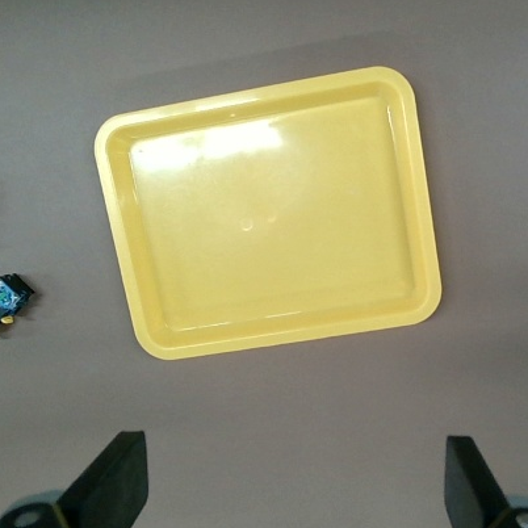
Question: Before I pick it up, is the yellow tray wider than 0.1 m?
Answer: Yes.

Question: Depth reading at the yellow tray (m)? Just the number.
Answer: 0.553

